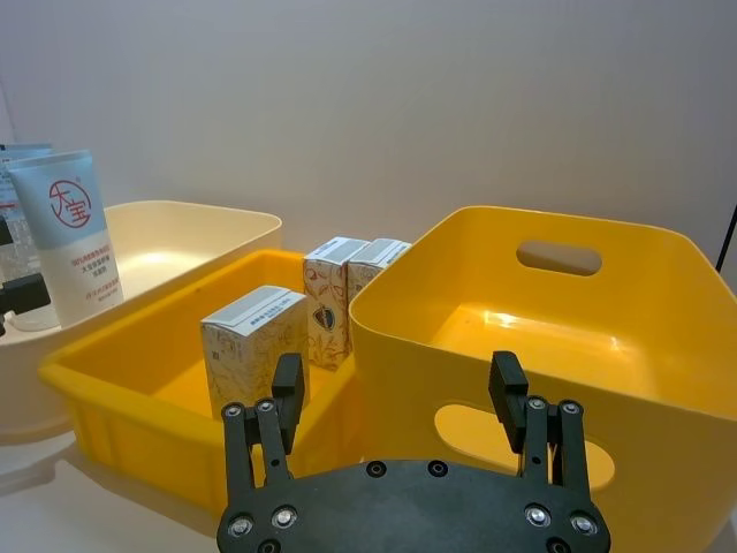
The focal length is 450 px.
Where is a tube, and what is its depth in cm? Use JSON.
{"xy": [58, 190], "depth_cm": 34.3}
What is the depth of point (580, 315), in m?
0.452
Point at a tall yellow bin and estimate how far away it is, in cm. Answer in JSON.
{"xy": [630, 336], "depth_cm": 42.9}
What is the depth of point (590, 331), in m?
0.449
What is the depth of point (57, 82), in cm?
65.0
